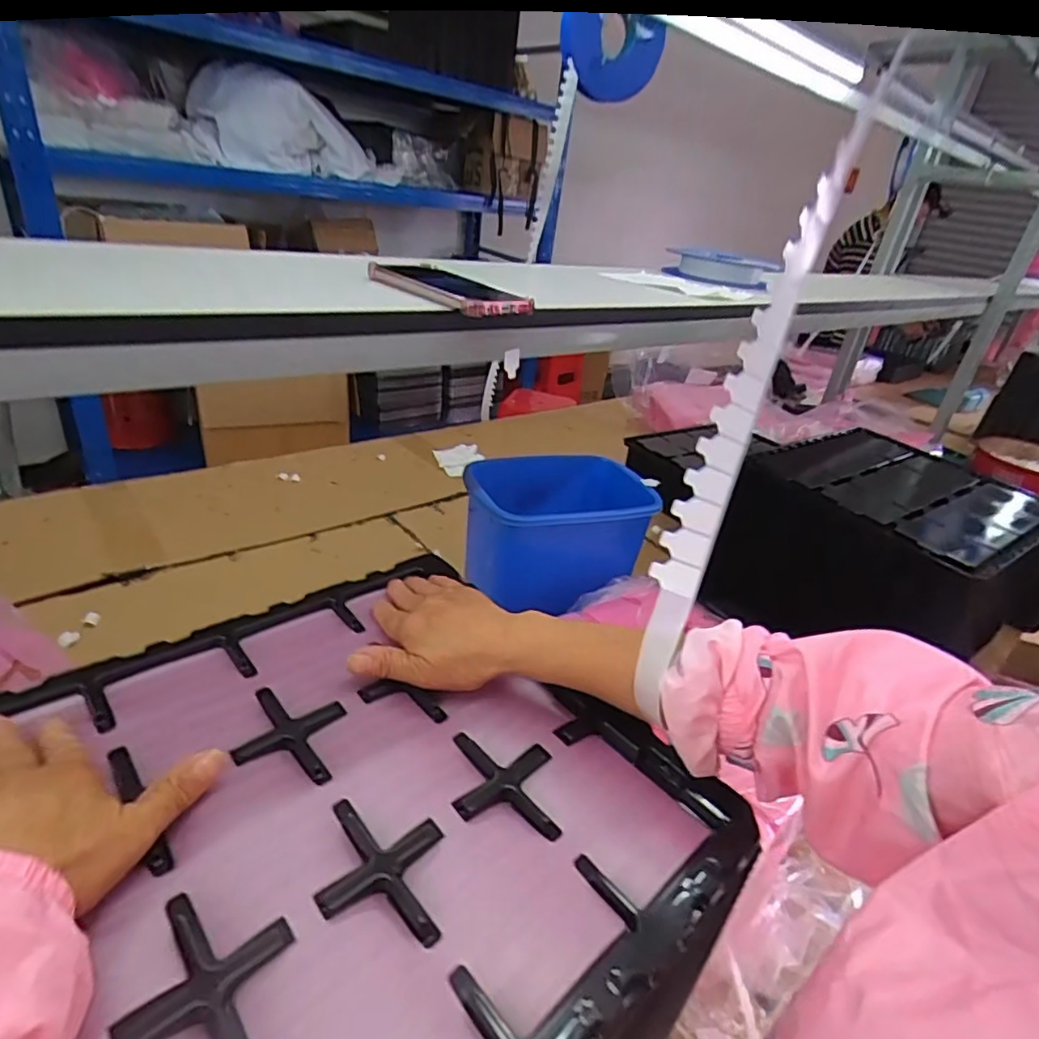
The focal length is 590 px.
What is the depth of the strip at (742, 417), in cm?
35.8
